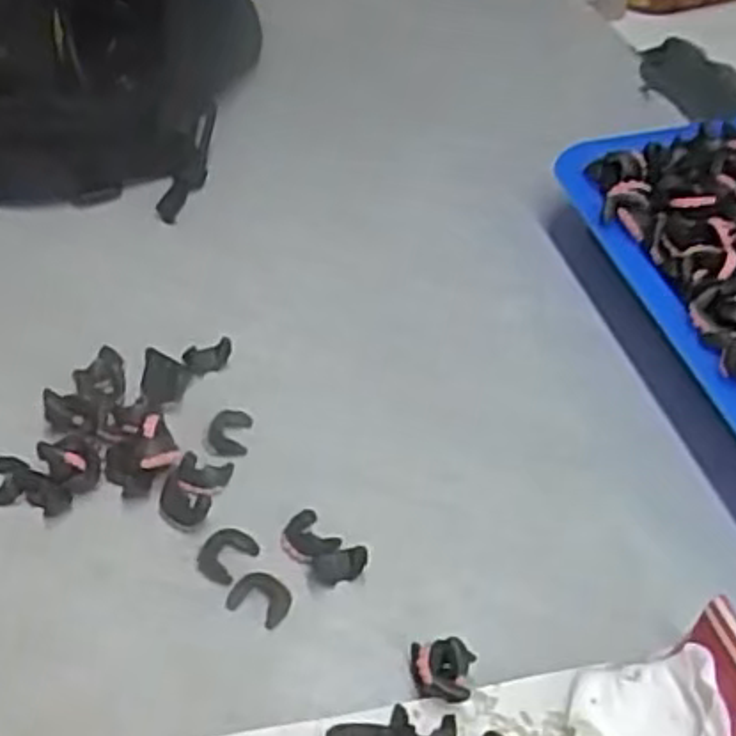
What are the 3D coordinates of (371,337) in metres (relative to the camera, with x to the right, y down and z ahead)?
(0.001, -0.010, 0.348)

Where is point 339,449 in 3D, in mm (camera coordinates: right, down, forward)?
(-9, 25, 310)

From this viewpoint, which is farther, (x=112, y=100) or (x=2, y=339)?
(x=112, y=100)

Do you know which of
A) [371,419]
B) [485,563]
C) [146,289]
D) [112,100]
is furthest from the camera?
[112,100]

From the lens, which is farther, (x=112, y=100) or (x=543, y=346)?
(x=112, y=100)

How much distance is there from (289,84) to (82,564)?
0.272 meters

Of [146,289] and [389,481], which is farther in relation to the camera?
[146,289]

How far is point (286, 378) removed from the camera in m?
0.333

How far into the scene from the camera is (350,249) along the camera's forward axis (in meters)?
0.386

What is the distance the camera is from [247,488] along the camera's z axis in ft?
0.975

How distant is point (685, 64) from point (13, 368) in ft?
1.087

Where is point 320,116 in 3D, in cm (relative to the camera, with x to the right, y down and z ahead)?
(-2.1, -11.0, 45.0)

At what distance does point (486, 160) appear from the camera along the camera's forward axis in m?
0.420

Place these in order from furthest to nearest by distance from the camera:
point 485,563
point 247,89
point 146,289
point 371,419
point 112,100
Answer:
1. point 247,89
2. point 112,100
3. point 146,289
4. point 371,419
5. point 485,563

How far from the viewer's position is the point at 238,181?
41.5 cm

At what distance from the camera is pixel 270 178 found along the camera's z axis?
0.417 metres

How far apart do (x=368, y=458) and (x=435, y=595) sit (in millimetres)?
50

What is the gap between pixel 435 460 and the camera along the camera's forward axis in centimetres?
30.9

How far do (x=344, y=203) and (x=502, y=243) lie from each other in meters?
0.066

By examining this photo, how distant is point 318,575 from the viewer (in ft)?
0.909

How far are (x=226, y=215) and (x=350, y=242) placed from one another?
0.051 m

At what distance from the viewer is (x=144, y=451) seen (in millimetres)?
289

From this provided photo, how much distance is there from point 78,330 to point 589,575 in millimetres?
181
